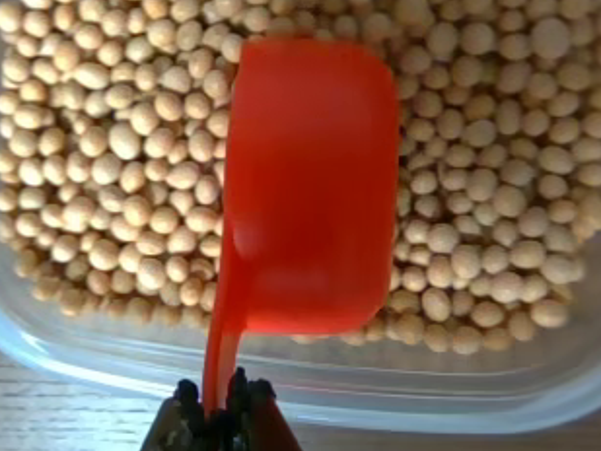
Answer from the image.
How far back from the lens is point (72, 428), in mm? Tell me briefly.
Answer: The estimated depth of point (72, 428) from the camera is 214 mm.
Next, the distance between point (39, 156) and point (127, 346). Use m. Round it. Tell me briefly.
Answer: The estimated distance from point (127, 346) to point (39, 156) is 0.05 m.
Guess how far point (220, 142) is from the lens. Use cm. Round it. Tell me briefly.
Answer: The camera sees point (220, 142) at a depth of 14 cm.
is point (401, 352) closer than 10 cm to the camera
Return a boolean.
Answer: false
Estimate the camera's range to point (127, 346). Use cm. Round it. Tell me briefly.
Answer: The estimated depth of point (127, 346) from the camera is 14 cm.
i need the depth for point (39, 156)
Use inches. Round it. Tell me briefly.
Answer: Point (39, 156) sits 6 in from the camera.
